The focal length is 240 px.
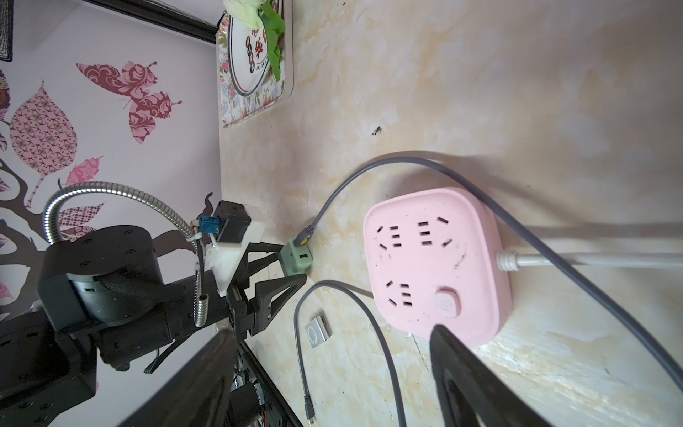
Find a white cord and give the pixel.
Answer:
(592, 259)

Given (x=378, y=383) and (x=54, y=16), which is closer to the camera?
(x=378, y=383)

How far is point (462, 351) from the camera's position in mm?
77

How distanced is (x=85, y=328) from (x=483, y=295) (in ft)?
1.005

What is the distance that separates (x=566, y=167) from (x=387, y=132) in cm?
12.7

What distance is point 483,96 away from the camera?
0.526 ft

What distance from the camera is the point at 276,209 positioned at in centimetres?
40.5

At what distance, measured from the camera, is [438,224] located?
0.523 feet

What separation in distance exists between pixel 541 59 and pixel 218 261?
0.972 ft

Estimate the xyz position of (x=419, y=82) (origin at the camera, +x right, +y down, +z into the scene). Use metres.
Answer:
(0.070, -0.094, 0.194)

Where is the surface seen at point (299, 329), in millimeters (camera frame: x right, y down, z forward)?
(-52, 180, 371)

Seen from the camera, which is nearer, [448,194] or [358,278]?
[448,194]

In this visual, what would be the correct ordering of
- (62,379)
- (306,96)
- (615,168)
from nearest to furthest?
1. (615,168)
2. (62,379)
3. (306,96)

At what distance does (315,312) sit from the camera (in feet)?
1.094

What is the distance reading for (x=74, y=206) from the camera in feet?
1.729

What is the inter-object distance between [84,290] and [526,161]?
328 mm

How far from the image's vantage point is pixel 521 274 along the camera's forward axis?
0.492ft

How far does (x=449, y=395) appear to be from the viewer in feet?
0.270
